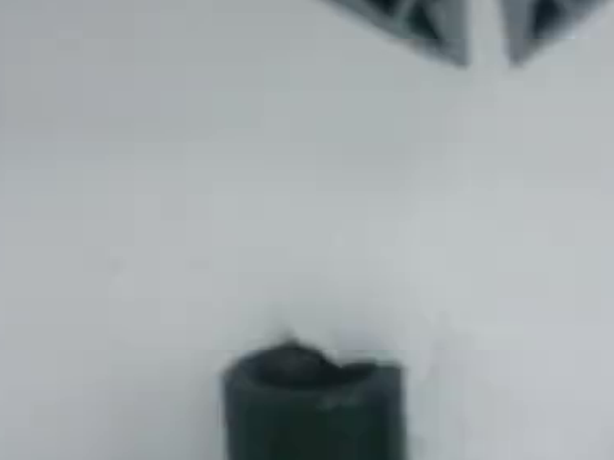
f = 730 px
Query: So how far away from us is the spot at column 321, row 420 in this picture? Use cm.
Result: 12.9 centimeters or so.
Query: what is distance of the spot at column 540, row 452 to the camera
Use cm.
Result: It's about 14.9 centimeters away.
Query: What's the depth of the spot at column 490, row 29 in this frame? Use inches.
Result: The spot at column 490, row 29 sits about 6.7 inches away.
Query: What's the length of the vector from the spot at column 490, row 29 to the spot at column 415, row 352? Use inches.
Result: ~3.0 inches
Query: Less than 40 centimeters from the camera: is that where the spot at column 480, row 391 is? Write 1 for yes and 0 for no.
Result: 1
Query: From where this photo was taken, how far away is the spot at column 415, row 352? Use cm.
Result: The spot at column 415, row 352 sits about 15.6 centimeters away.
